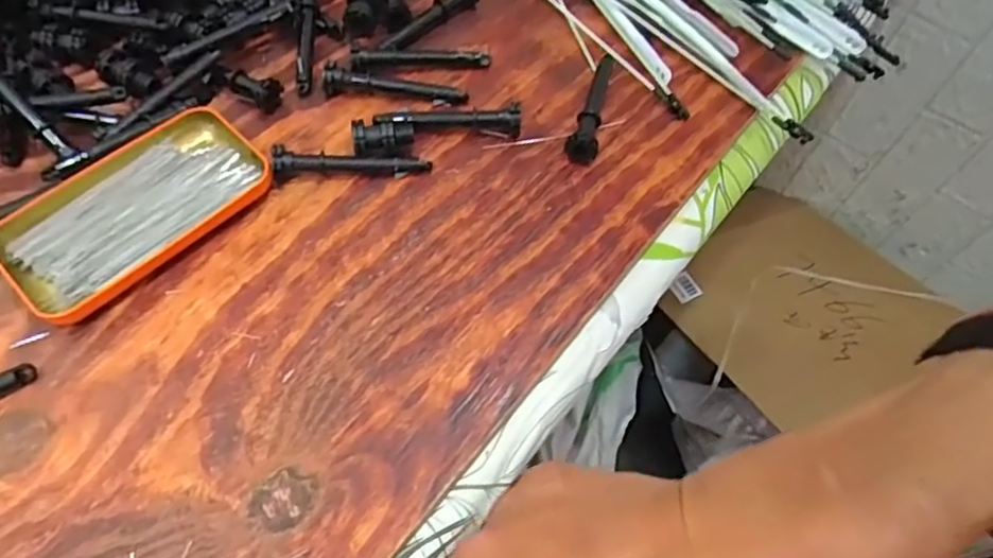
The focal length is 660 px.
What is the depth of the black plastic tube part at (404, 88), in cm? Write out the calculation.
Edge pixels: (323, 84), (467, 93)
Physical span ≈ 9.5 cm
Span in the image = √((467 − 323)² + (93 − 84)²) = 144 px
Distance from the camera = focal length × physical span ÷ span in the image = 660 × 9.5 ÷ 144 = 43.5 cm
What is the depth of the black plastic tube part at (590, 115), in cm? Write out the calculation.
Edge pixels: (614, 59), (572, 162)
Physical span ≈ 7.4 cm
Span in the image = √((614 − 572)² + (162 − 59)²) = 111 px
Distance from the camera = focal length × physical span ÷ span in the image = 660 × 7.4 ÷ 111 = 44.0 cm
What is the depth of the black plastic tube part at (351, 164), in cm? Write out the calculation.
Edge pixels: (271, 162), (432, 162)
Physical span ≈ 9.7 cm
Span in the image = 432 − 271 = 161 px
Distance from the camera = focal length × physical span ÷ span in the image = 660 × 9.7 ÷ 161 = 39.8 cm
